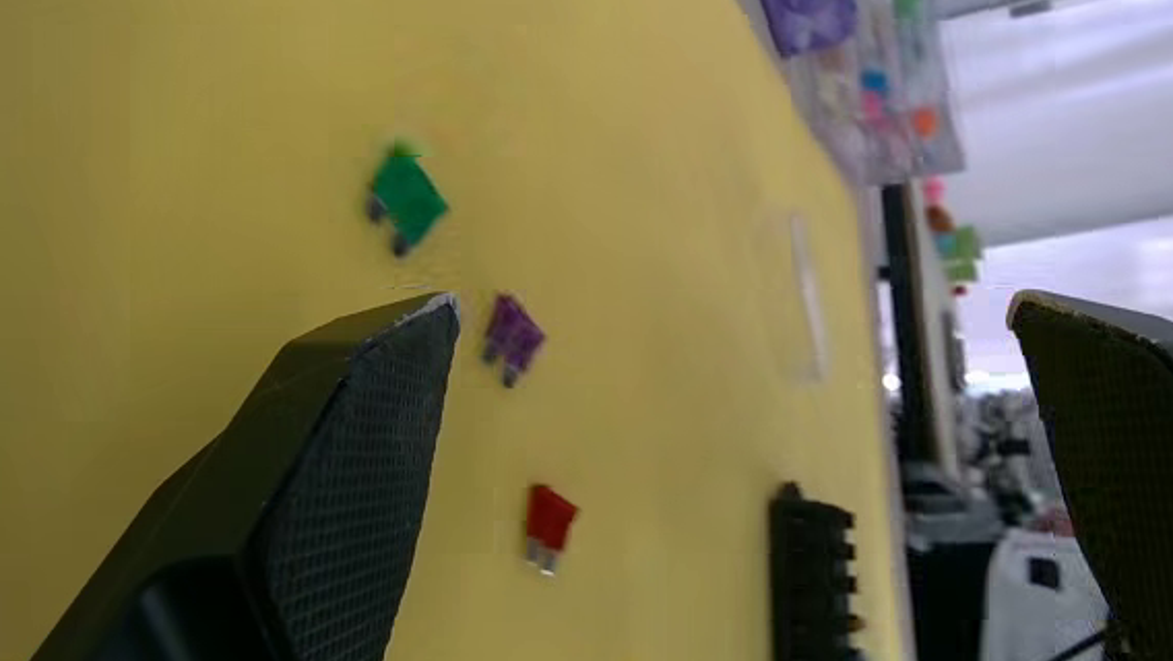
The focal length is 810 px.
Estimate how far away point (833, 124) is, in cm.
74.6
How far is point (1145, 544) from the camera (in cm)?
7.2
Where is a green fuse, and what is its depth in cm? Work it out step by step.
Pixel: (403, 193)
Endpoints: (378, 167), (425, 233)
Apparent size = √((425 - 378)² + (233 - 167)²) = 81 px
Physical size ≈ 1.7 cm
Depth = focal length · physical size / apparent size = 810 · 1.7 / 81 = 17.0 cm
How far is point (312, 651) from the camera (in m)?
0.062
